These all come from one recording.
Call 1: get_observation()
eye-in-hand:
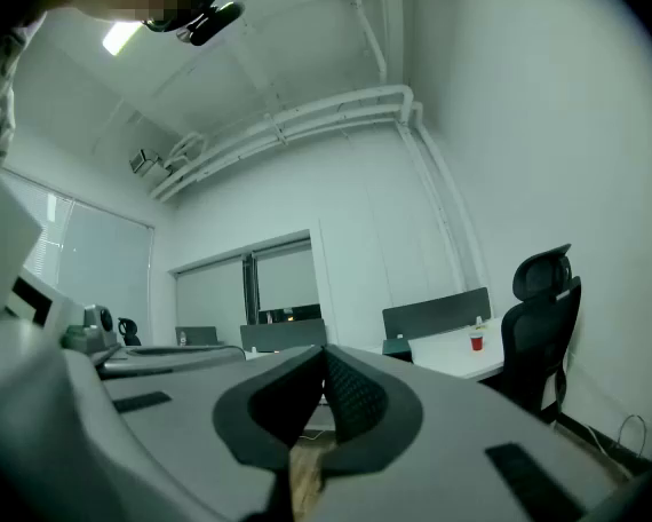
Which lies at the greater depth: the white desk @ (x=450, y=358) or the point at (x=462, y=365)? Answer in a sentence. The farther one is the white desk @ (x=450, y=358).
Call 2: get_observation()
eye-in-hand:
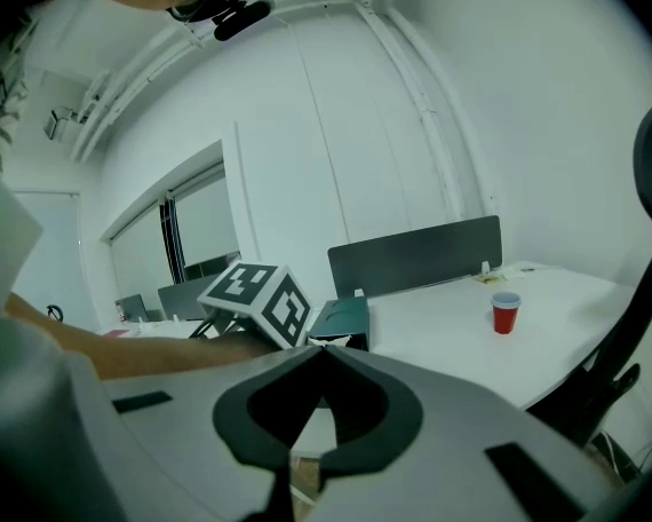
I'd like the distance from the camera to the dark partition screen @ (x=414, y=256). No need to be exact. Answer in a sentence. It's 0.7 m away.
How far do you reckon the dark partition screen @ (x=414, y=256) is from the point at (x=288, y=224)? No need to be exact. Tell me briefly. 0.6 m or so.
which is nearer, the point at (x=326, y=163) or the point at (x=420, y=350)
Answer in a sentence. The point at (x=420, y=350) is closer to the camera.
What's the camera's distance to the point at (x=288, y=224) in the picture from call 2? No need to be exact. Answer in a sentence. The depth is 0.8 m.
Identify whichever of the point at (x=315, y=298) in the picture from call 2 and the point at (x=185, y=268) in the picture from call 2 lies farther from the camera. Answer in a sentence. It's the point at (x=185, y=268) in the picture from call 2.
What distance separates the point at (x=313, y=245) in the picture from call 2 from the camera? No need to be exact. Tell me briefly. Depth: 0.8 m.
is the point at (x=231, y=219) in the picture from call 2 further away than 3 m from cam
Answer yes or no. No.
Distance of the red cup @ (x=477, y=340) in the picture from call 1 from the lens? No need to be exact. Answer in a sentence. That's 0.6 m.
